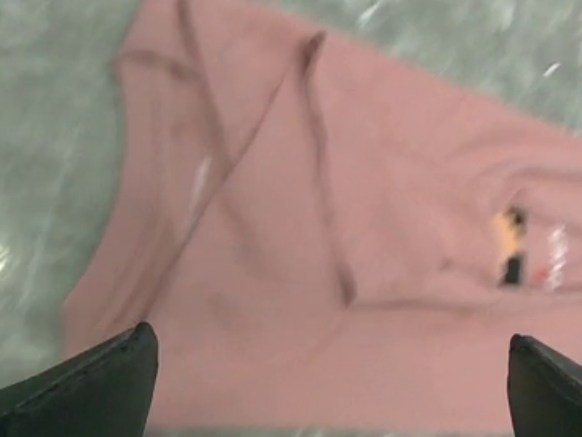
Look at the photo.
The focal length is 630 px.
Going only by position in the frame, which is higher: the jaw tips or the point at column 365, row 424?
The jaw tips.
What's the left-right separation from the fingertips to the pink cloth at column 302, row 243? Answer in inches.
Left by 1.1 inches.
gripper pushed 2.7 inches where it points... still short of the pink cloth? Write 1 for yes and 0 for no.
1
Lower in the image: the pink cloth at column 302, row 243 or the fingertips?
The fingertips.
